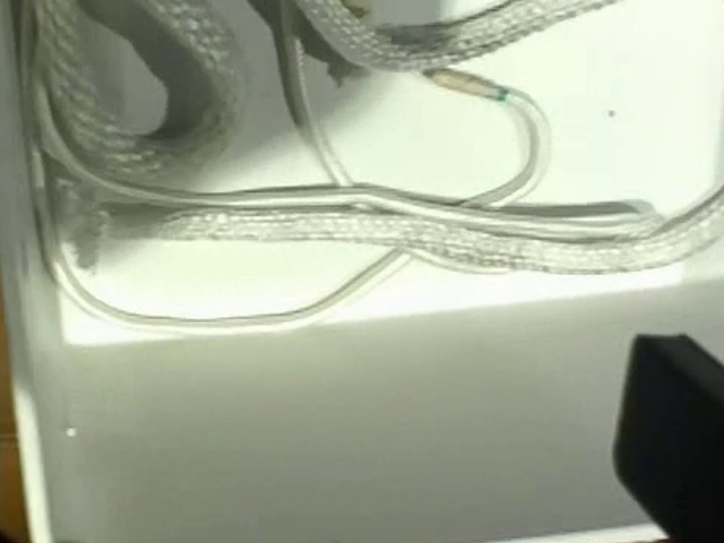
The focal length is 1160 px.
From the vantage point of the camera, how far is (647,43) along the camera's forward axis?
50.9 cm

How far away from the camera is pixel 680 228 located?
0.546 m

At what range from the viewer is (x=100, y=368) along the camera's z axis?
0.478m

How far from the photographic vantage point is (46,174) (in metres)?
0.447

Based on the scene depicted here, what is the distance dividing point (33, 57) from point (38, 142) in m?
0.034

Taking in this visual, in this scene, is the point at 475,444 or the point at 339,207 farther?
the point at 339,207

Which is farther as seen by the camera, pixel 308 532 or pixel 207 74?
pixel 207 74

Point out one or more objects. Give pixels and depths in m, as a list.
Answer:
- white plastic bin [360,452]: 0.443 m

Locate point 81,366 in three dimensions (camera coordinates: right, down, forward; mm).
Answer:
(-117, 41, 476)

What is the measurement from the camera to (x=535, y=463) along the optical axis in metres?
0.444

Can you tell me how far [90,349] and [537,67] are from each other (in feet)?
0.717

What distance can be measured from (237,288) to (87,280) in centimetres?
6.5

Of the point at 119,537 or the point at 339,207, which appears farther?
the point at 339,207

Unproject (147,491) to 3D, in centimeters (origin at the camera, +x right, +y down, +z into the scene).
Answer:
(-7.6, 7.9, 41.0)

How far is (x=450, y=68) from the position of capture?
0.489 meters

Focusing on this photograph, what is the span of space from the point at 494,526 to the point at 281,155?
16.8 cm

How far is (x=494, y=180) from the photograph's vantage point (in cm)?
51.2

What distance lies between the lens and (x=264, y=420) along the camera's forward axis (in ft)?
1.500
